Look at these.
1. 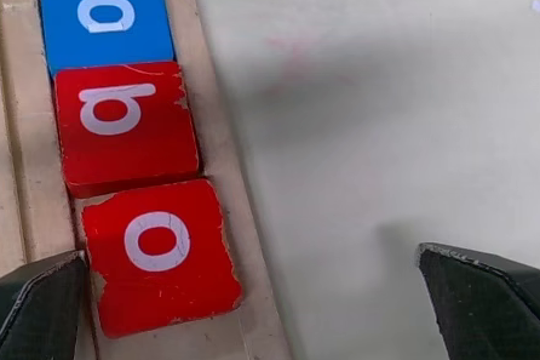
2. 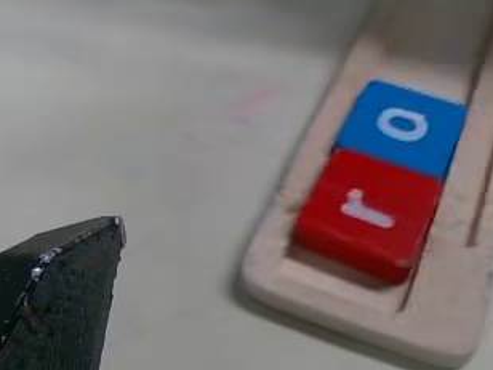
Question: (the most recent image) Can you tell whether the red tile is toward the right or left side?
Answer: right

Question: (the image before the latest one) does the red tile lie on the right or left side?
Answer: left

